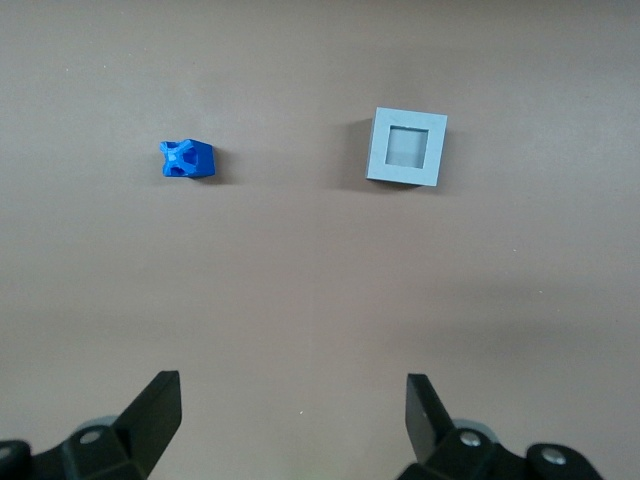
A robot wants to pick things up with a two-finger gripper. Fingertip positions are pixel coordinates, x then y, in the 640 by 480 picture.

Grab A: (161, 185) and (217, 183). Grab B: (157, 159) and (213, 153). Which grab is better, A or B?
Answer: B

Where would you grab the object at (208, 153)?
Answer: [[174, 136], [198, 181]]

